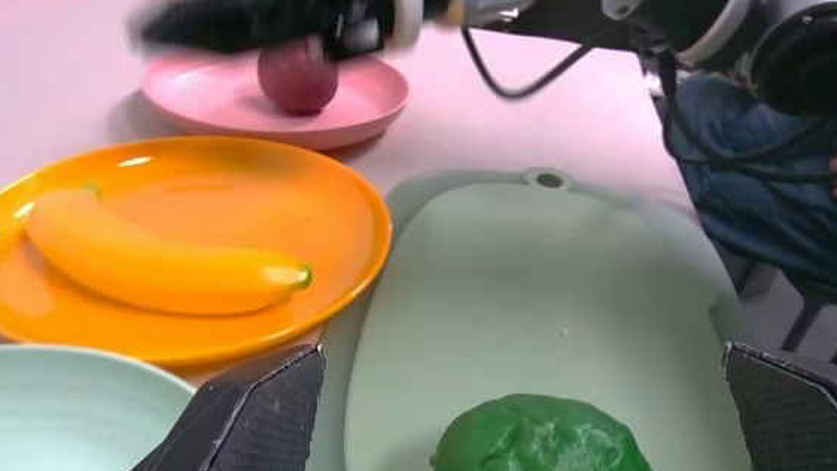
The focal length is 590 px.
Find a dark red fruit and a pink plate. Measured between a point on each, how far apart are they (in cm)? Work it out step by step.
Dark red fruit: pixel (297, 75), depth: about 42.4 cm
Pink plate: pixel (221, 97), depth: about 45.1 cm
Difference in the image plane: about 6.8 cm
Depth difference = 45.1 - 42.4 = 2.7 cm
Distance = sqrt(difference in the image plane^2 + depth difference^2) = sqrt(6.8^2 + 2.7^2) = 7.3 cm
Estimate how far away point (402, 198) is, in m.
0.37
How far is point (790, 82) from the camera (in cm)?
29.2
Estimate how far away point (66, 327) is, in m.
0.24
